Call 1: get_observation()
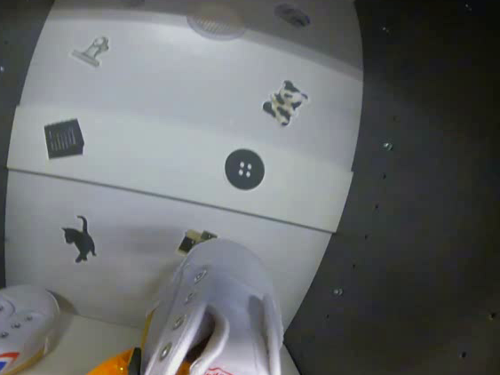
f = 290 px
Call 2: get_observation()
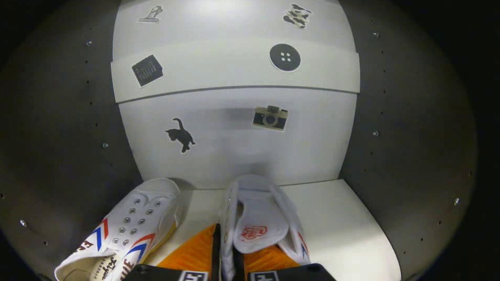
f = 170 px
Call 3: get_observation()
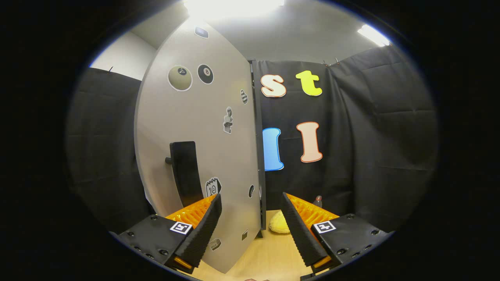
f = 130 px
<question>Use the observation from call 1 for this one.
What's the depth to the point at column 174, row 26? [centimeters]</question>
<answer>24.8 cm</answer>
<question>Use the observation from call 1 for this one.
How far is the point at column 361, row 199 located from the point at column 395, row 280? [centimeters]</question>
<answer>10.1 cm</answer>
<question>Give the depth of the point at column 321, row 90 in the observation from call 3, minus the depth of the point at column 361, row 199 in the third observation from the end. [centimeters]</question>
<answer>51.9 cm</answer>
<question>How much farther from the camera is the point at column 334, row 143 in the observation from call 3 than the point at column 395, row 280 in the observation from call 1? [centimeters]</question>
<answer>57.5 cm</answer>
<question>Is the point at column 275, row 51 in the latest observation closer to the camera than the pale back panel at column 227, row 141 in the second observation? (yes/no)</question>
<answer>no</answer>
